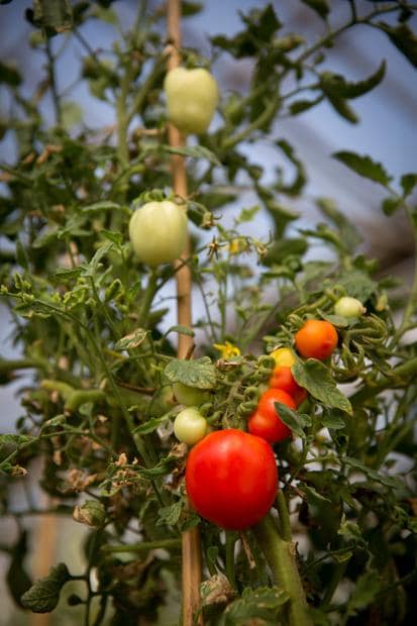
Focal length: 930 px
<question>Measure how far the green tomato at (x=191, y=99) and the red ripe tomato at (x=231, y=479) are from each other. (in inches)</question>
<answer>about 14.7 inches</answer>
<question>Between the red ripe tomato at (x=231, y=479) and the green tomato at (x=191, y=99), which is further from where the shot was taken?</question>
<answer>the green tomato</answer>
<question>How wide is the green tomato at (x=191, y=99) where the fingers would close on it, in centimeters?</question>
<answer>about 4.7 centimeters</answer>
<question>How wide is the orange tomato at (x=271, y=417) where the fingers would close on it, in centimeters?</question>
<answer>about 3.5 centimeters</answer>
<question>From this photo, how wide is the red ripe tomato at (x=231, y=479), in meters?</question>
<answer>about 0.066 meters</answer>
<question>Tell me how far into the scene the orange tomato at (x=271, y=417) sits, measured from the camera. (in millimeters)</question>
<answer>about 635 millimeters</answer>
